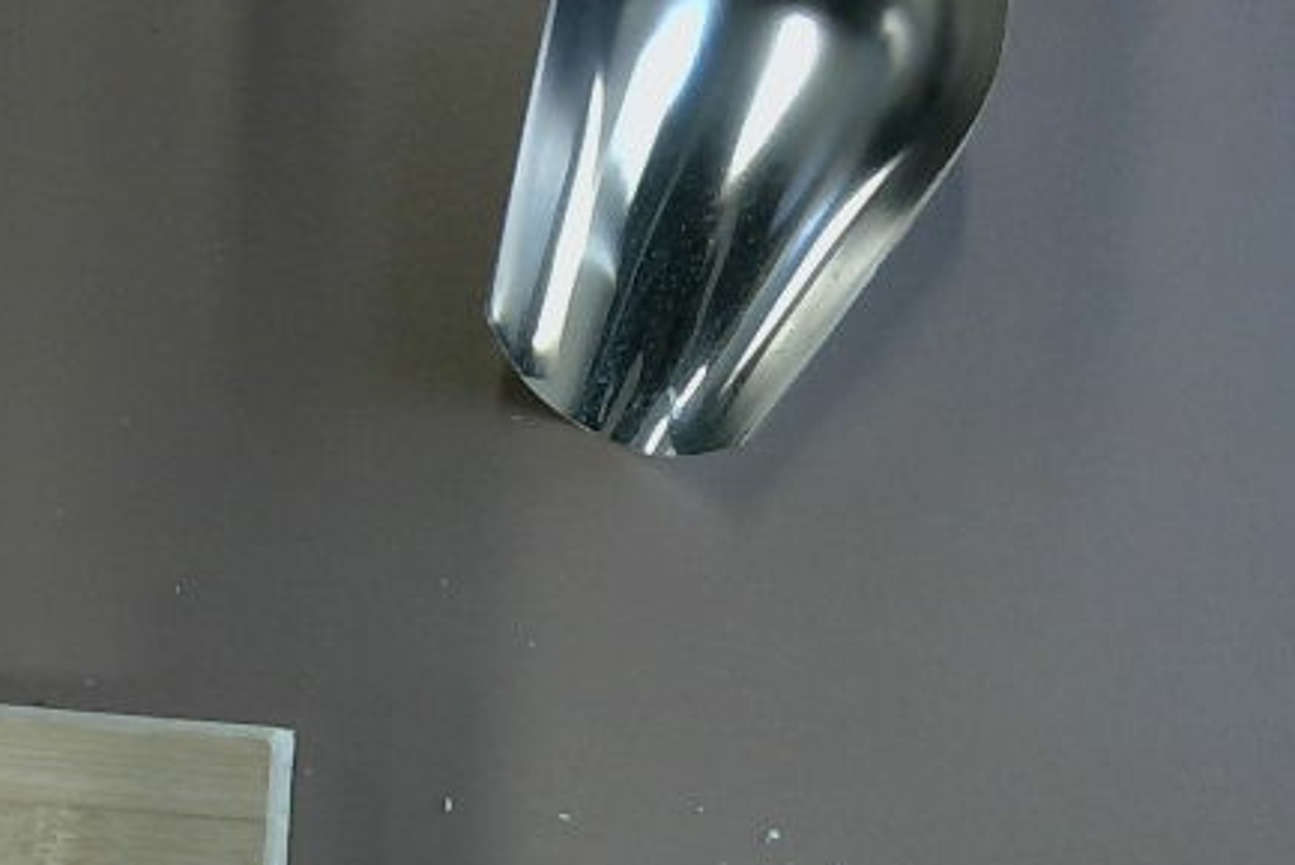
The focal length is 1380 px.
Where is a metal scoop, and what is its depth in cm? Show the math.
Position in the image: (776, 28)
Edge pixels: (534, 87), (932, 186)
Span in the image = √((932 - 534)² + (186 - 87)²) = 410 px
Physical span ≈ 9.1 cm
Depth = focal length · physical span / span in the image = 1380 · 9.1 / 410 = 30.6 cm
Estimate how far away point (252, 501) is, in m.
0.35
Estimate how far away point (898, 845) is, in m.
0.34
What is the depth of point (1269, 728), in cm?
33.9
